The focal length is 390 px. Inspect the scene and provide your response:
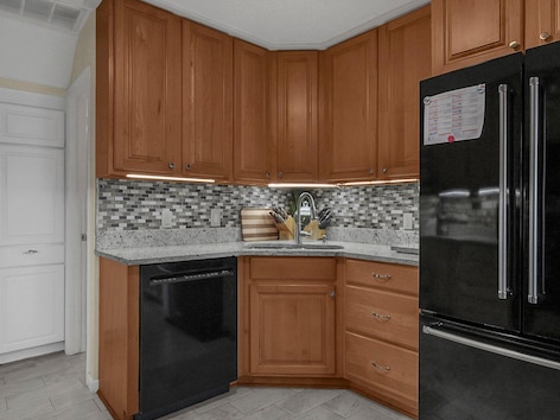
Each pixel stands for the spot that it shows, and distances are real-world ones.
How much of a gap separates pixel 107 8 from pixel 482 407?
9.46 feet

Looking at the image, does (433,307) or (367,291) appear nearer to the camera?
(433,307)

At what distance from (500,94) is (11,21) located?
10.8 feet

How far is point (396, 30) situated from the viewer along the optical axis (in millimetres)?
2522

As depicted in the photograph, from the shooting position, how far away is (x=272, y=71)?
3.08m

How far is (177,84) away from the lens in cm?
260

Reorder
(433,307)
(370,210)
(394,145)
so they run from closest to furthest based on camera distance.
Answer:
(433,307) → (394,145) → (370,210)

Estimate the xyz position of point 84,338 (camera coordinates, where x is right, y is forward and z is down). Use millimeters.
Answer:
(-1647, 3395, 1092)

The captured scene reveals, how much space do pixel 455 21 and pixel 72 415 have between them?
2.97 metres

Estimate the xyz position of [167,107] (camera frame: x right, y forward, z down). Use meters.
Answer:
(-0.73, 2.56, -0.67)

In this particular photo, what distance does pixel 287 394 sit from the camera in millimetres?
2493

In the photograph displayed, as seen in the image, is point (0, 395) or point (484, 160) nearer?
point (484, 160)

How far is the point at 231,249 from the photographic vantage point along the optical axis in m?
2.57

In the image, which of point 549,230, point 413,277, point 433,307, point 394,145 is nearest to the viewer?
point 549,230

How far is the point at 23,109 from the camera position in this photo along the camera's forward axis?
10.5ft

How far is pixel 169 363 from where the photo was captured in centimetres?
224

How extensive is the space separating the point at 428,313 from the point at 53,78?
10.9 ft

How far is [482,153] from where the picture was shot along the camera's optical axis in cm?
154

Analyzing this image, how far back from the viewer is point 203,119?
2732mm

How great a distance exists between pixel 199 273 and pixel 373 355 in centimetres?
115

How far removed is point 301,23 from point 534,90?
176cm

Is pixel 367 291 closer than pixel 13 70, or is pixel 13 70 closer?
pixel 367 291

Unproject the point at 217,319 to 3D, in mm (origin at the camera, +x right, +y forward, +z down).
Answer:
(-380, 2423, 679)
